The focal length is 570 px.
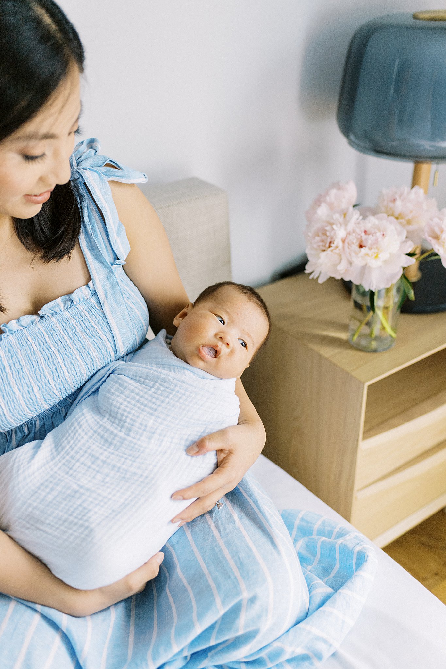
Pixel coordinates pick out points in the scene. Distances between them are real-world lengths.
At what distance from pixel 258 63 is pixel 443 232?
2.10 feet

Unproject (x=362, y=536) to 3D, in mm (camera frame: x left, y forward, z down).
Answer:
(-233, 950, 337)

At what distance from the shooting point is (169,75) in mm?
1266

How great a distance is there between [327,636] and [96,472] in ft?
1.26

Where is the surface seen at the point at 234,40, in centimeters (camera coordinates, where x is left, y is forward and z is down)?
(-3, 132, -68)

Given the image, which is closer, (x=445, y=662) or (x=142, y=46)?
(x=445, y=662)

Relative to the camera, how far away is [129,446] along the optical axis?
80 centimetres

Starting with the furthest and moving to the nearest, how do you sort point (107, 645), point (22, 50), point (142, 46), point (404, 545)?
point (404, 545) > point (142, 46) > point (107, 645) > point (22, 50)

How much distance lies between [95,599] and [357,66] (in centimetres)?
117

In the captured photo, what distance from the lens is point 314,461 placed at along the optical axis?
139cm

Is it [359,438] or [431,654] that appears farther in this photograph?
[359,438]

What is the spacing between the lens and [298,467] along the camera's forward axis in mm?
1459

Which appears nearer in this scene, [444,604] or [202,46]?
[444,604]

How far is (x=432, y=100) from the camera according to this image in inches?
46.1

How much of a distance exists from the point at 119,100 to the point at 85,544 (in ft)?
3.00

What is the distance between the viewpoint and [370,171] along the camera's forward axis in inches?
69.2

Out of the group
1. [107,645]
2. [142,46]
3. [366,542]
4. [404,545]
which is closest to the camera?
[107,645]

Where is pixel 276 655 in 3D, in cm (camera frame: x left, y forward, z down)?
(-7, 74, 42)

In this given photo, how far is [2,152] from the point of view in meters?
0.68

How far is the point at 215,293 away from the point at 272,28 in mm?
788

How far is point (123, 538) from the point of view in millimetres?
747

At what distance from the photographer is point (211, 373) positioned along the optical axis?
905 mm

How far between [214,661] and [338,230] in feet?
2.44
